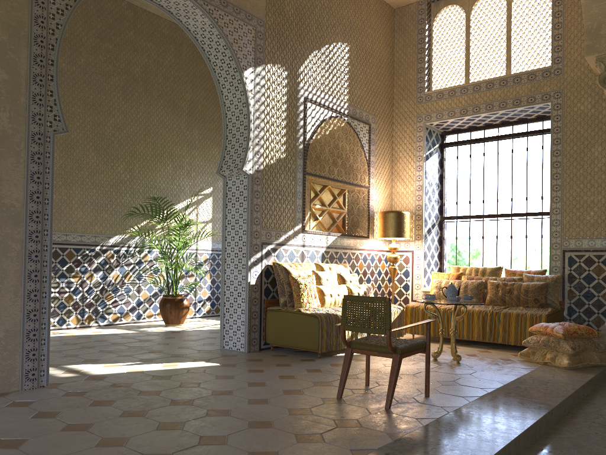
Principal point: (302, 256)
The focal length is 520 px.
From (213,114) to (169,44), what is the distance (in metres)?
2.18

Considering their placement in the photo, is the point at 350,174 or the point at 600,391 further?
the point at 350,174

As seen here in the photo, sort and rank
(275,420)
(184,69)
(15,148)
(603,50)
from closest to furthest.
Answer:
(275,420) → (15,148) → (603,50) → (184,69)

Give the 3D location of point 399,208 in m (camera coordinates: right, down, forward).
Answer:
(2.37, -1.20, 12.91)

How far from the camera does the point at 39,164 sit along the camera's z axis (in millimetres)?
6339

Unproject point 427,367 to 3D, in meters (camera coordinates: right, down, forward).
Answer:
(1.48, 1.31, 6.23)

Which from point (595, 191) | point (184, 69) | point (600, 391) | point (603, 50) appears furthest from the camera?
point (184, 69)

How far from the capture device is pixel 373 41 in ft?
40.4

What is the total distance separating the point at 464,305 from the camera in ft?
27.3

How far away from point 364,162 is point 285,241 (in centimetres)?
336

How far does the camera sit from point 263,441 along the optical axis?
15.0 ft

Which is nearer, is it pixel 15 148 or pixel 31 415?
pixel 31 415

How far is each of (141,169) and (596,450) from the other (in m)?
11.5

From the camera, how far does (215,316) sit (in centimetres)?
1525

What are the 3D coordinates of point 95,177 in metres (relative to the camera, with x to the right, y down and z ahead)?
(-4.88, -1.87, 12.34)

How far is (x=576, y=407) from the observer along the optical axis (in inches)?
260

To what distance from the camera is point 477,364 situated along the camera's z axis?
27.5 ft

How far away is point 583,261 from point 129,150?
10.6 metres

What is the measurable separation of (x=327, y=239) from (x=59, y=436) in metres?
7.13

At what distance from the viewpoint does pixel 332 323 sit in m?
8.80

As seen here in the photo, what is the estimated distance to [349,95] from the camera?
11.6 metres

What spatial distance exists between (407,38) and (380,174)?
3466mm

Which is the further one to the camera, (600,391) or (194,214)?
(194,214)
